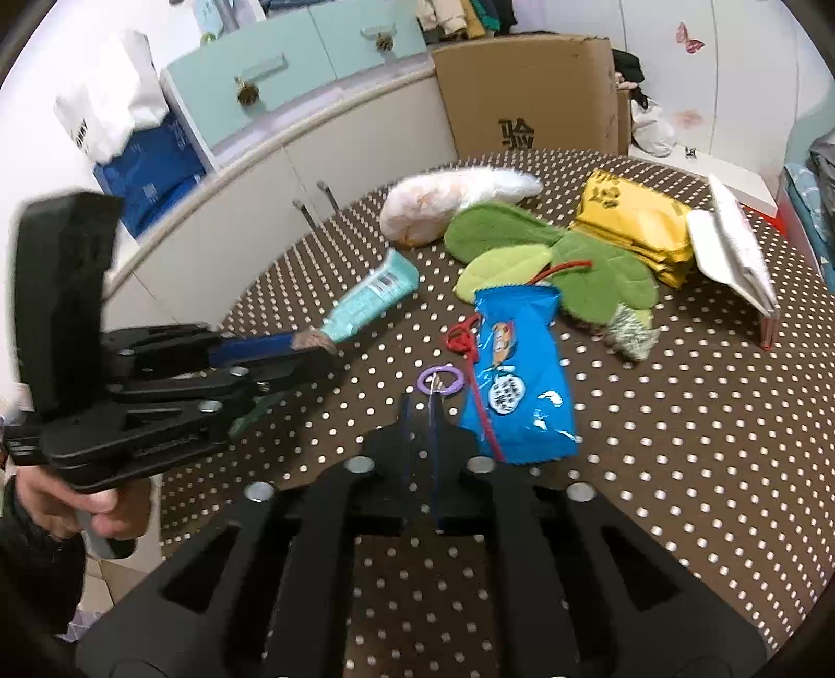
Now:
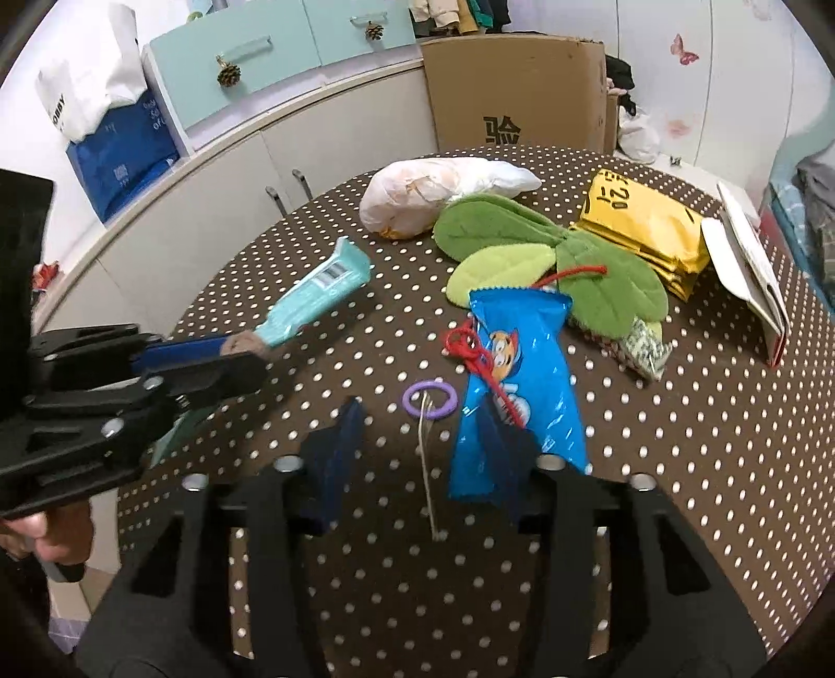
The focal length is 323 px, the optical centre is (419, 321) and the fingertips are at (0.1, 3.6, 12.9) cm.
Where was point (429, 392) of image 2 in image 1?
[439, 374]
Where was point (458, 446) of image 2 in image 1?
[464, 419]
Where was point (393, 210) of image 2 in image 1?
[408, 221]
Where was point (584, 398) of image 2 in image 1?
[574, 378]
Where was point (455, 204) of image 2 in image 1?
[462, 212]
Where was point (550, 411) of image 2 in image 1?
[541, 389]
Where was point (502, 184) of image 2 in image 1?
[504, 192]
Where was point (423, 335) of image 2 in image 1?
[436, 328]
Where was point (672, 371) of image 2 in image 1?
[660, 354]
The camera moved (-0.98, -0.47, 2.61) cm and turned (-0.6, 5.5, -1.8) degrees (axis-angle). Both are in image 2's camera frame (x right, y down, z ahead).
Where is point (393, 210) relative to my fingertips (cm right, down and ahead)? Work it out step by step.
Match in image 1: (408, 221)
Lens distortion: too large to triangulate
Depth by eye ≈ 18.2 cm
Right of the camera ≈ -1.6 cm
Down from the camera ≈ -6.5 cm
From the fingertips = (right, down, depth) − fingertips = (-1.6, -6.5, 18.2) − (0.1, 3.6, 12.9) = (-1.7, -10.1, 5.3) cm
Is that point where the fingertips would close? no
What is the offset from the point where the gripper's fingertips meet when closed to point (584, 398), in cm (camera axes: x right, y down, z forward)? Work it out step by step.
Match in image 1: (574, 378)
Lens distortion: large, but it mostly cancels out here
Corrected for the turn = (574, 378) rotated by (0.6, -5.5, 1.8) degrees = (535, 377)
Disparity in x = 535 − 584 = -49 px
Pixels from centre = 535 − 419 = 116 px
Depth = (focal length × move right − pixels from centre × move ahead) ÷ disparity = (323 × (-0.98) − 116 × 2.61) ÷ (-49) = (-316.54 − 302.76) ÷ (-49) = -619.3 ÷ (-49) = 12.6 cm
Right of the camera ≈ 7.2 cm
Down from the camera ≈ 3.4 cm
From the fingertips = (right, down, depth) − fingertips = (7.2, 3.4, 12.6) − (0.1, 3.6, 12.9) = (7.1, -0.2, -0.3) cm
Is that point where the fingertips would close? no
